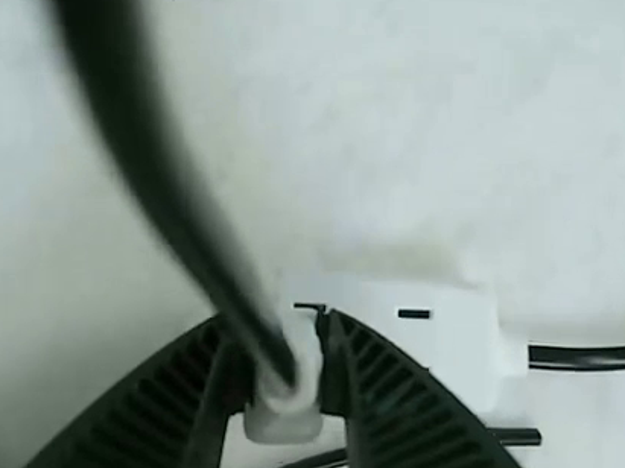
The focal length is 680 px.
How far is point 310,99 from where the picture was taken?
17.2 centimetres

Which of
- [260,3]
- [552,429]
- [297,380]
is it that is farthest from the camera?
[260,3]

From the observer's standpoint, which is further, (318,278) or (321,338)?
(318,278)

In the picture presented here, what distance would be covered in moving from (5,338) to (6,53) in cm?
7.2

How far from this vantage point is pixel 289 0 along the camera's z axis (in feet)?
0.592

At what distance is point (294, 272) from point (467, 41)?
0.250 ft

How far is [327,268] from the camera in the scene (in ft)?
0.525

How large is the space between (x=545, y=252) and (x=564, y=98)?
1.64 inches

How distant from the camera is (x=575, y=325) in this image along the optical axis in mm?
157

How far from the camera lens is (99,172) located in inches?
6.53

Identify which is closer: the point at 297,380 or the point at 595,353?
the point at 297,380

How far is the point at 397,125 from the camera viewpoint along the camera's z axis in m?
0.171

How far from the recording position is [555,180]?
167mm

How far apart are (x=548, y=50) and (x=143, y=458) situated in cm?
14.2

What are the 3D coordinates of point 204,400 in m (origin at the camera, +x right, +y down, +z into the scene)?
(-0.017, 0.026, 0.106)

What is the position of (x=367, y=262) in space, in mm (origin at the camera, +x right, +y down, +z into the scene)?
(13, 7, 161)

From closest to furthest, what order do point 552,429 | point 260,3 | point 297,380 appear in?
point 297,380, point 552,429, point 260,3

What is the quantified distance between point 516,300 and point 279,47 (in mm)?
86

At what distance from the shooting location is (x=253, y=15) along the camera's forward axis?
17.9 centimetres

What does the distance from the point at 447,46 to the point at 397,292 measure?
0.068 metres

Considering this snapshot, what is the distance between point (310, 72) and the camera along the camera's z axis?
0.573 ft

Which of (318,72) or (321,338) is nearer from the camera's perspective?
(321,338)

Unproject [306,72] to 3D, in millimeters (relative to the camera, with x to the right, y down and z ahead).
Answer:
(-2, -41, 175)
